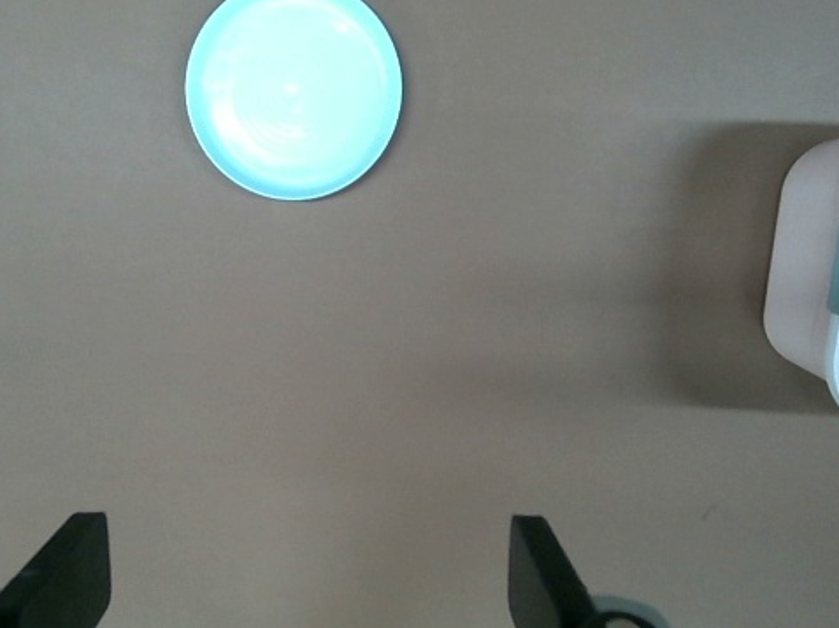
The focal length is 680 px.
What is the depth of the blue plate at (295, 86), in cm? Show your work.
Physical size ≈ 18.7 cm
Edges: (216, 167), (372, 10)
Size in the image = √((372 − 216)² + (167 − 10)²) = 221 px
Depth = focal length × physical size / size in the image = 680 × 18.7 / 221 = 57.5 cm
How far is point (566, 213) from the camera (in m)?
0.603
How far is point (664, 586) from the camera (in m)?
0.657
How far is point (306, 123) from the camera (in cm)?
59.0
